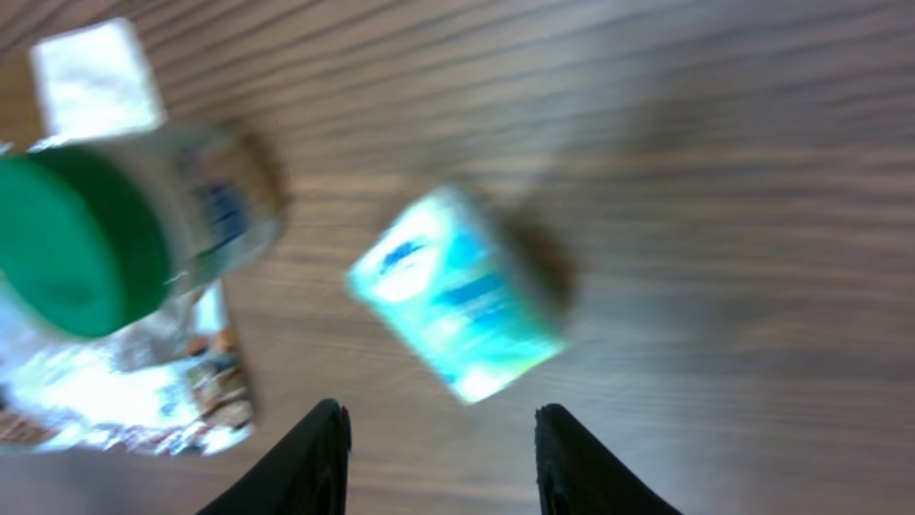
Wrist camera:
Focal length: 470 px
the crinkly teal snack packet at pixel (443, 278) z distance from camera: 16 centimeters
